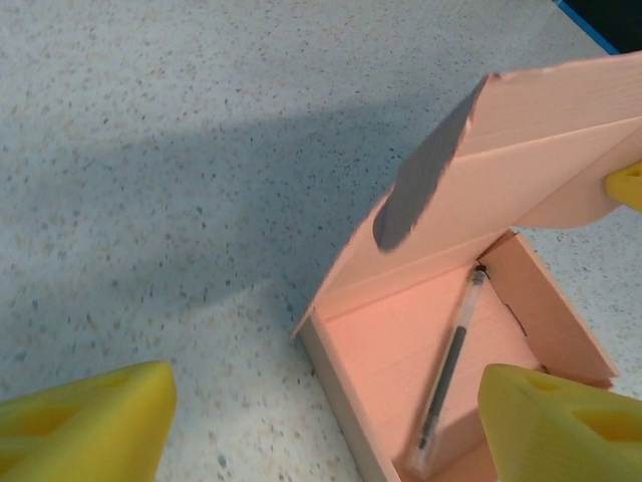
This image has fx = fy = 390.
Operator: Which object, point (588, 282) or the thin dark pen at (451, 367), has more distance to the camera?
Robot: point (588, 282)
Operator: Please report the distance between the lens and point (366, 276).
Robot: approximately 19.7 cm
Operator: Estimate, in the real 3D scene, the distance from point (366, 276) to the thin dark pen at (451, 367).
Robot: approximately 8.8 cm
